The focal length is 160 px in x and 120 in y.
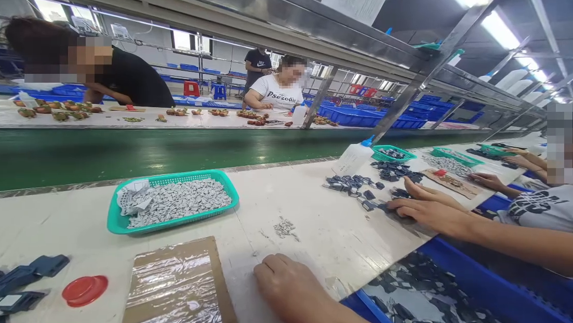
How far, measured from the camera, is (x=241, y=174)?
488mm

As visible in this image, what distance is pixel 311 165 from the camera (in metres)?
0.648

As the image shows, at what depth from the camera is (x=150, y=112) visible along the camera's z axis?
79.2cm

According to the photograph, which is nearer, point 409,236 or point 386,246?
point 386,246

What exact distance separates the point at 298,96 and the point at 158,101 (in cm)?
112.1

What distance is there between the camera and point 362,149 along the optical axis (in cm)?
56.4

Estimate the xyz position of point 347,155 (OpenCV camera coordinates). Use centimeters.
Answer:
(20.3, -2.8, 58.4)

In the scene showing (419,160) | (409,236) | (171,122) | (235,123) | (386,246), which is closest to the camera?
(386,246)

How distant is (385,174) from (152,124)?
106.0cm

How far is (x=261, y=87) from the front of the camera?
1321 mm

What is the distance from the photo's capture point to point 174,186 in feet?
1.141

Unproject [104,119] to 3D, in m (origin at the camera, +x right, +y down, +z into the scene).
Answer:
(-0.805, -0.245, 0.615)

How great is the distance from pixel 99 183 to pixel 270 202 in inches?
16.31

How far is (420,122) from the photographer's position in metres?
2.178

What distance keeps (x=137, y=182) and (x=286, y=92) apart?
1.431 metres

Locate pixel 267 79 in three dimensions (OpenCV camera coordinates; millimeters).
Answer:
(-160, -891, 1318)

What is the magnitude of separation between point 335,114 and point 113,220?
1.580 meters

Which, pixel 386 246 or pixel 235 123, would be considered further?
pixel 235 123

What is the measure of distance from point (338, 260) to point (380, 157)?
2.190ft

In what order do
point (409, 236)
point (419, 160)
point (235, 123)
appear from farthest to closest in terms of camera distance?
point (419, 160) → point (235, 123) → point (409, 236)

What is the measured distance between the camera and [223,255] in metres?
0.272

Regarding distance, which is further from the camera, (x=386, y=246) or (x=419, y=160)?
(x=419, y=160)

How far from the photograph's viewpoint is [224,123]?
35.42 inches
